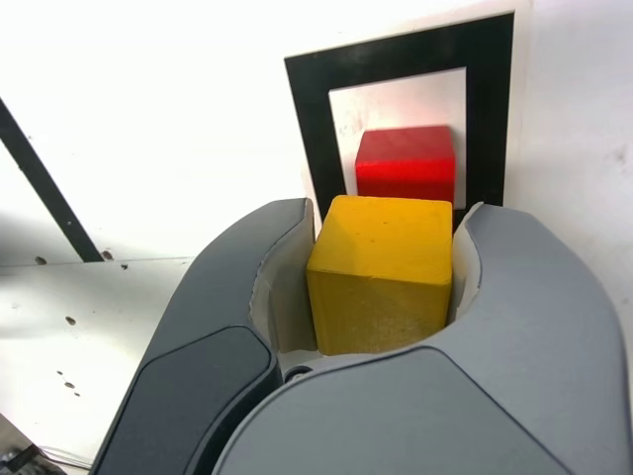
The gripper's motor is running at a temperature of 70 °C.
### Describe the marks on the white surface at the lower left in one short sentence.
There are a few small, dark brownish spots scattered on it.

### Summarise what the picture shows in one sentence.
A grey gripper holds a yellow cube close to a red cube, over a white surface marked with a thick black square outline.

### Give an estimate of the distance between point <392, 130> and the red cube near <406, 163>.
Approximately 3.8 centimeters

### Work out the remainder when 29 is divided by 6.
The remainder is 5.

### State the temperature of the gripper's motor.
70 °C

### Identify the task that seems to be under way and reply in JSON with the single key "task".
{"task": "placing or stacking a yellow cube by a red cube with a gripper"}

